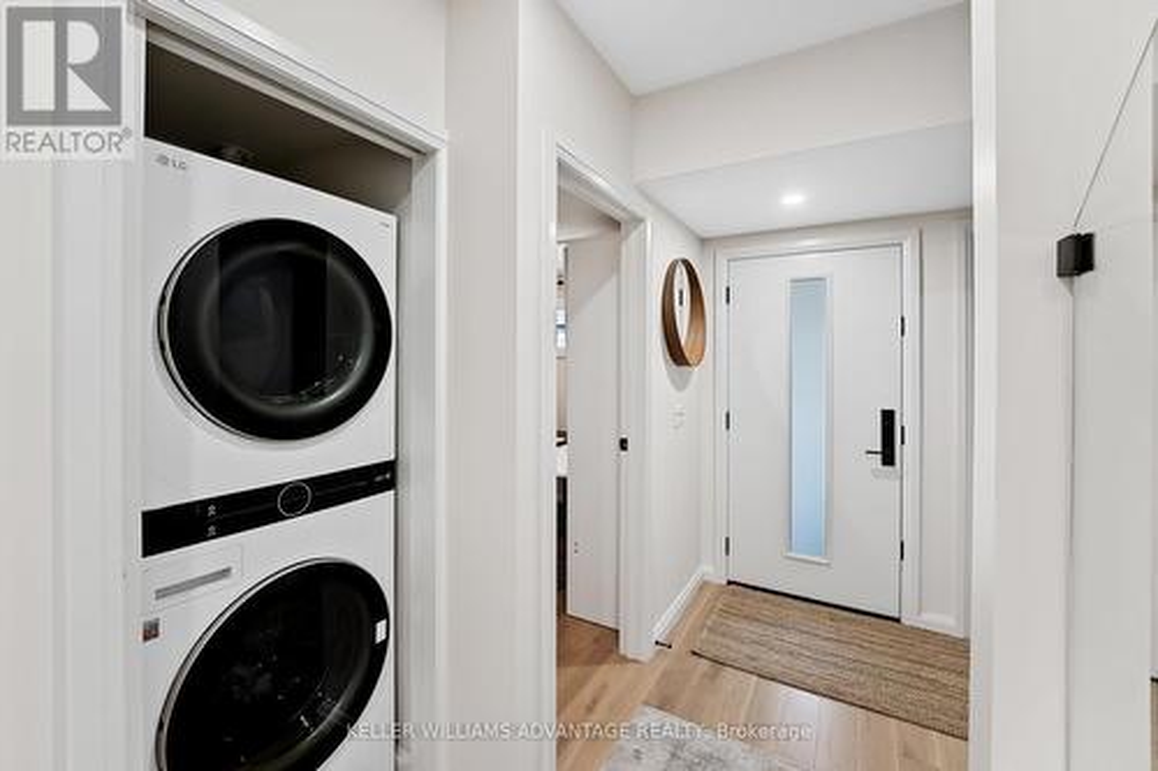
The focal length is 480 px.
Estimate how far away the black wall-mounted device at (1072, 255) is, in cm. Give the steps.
Opposite edges: (1075, 232), (1075, 277)
True span: about 7.1 cm
Apparent span = 277 - 232 = 45 px
Distance = focal length * true span / apparent span = 480 * 7.1 / 45 = 75.7 cm
